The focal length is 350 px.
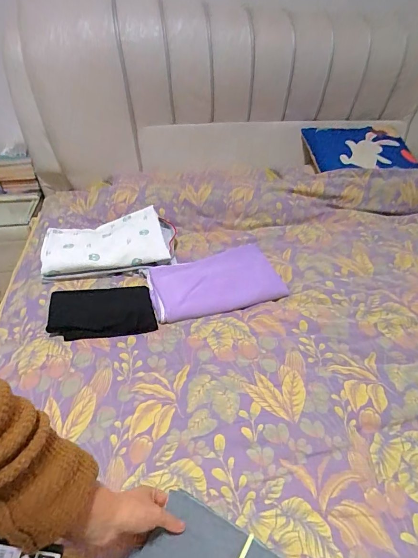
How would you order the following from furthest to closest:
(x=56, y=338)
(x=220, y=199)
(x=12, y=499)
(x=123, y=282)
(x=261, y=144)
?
(x=261, y=144)
(x=220, y=199)
(x=123, y=282)
(x=56, y=338)
(x=12, y=499)

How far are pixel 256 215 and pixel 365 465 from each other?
79.9 centimetres

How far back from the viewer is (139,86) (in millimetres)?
1280

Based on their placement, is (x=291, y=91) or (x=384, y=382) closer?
(x=384, y=382)

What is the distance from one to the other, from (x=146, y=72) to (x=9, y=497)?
1.330 metres

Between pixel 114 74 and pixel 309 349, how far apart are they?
3.885 ft

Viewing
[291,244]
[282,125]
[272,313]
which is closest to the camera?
[272,313]

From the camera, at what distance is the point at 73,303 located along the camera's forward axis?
79.3 cm

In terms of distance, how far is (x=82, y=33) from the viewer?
3.845ft

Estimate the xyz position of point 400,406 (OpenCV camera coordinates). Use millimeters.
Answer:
(336, 223, 595)

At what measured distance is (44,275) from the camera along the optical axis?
893mm

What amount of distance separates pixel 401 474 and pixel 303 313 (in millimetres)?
367

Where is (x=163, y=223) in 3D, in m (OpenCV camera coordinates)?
(-0.140, -0.171, 1.069)

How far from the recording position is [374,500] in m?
0.483

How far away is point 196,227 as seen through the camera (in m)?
1.139

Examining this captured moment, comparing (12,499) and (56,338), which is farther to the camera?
(56,338)

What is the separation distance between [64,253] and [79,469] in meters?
0.678

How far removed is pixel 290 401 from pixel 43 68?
1.406 m

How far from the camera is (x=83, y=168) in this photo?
4.431ft

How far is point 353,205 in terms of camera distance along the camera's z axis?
1.196 meters

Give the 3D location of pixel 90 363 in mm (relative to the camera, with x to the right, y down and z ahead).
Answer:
(-238, 168, 693)

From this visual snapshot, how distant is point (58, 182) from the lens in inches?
54.85
